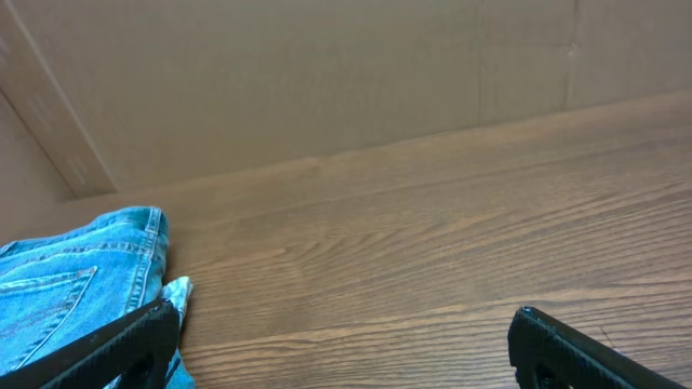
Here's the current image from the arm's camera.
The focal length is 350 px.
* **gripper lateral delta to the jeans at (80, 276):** Left 23.2 centimetres.
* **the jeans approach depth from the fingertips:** 17.0 centimetres.
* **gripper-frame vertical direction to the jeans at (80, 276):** Down.
